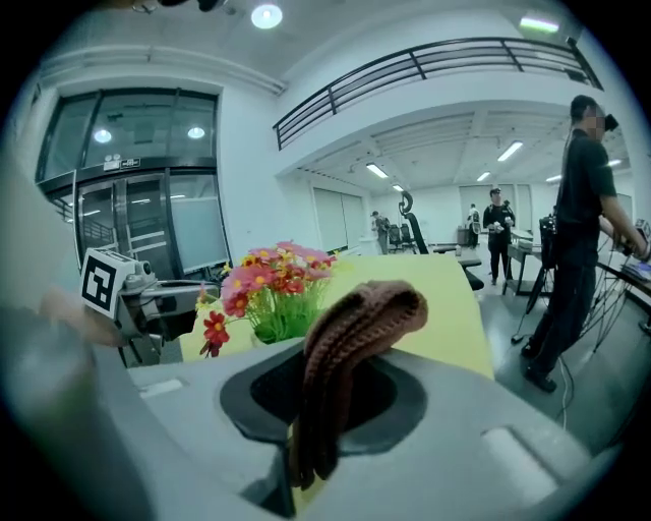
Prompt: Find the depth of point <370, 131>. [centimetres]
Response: 192.0 centimetres

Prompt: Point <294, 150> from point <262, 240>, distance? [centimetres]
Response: 192.8 centimetres

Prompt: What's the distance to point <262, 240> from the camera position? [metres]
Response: 3.048 metres

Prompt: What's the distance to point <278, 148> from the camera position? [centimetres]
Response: 303.8 centimetres

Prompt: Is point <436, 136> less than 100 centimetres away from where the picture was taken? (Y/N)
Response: N

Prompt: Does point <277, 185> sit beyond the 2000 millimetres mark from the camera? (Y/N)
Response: Y

